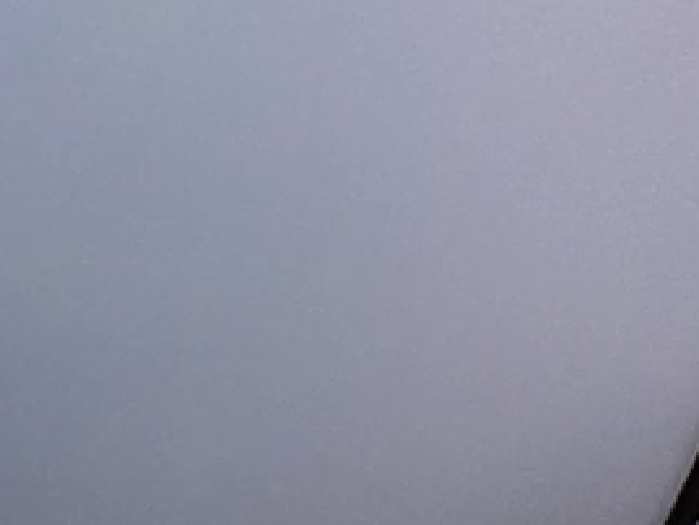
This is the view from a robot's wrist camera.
How much greater is the camera distance to pixel (585, 357) than to pixel (154, 66) in millimetres? Just the number. 323
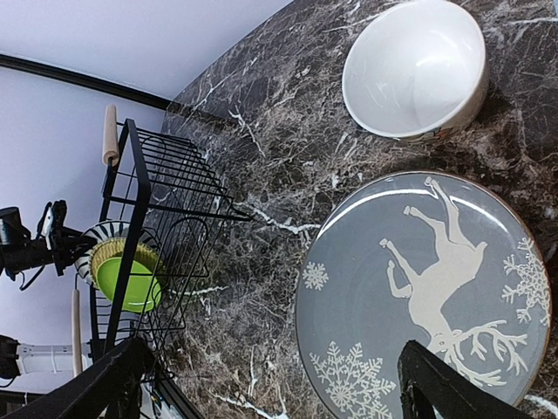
How much greater is the camera distance to pixel (314, 223) than to pixel (405, 52) in millimetres? Just the number. 96
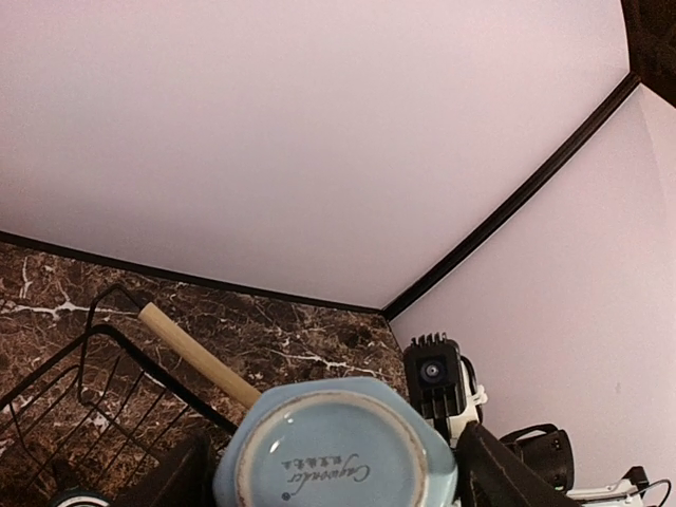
How much greater is the camera distance to pixel (244, 211) than to pixel (390, 16) in millimetres? Just the number. 170
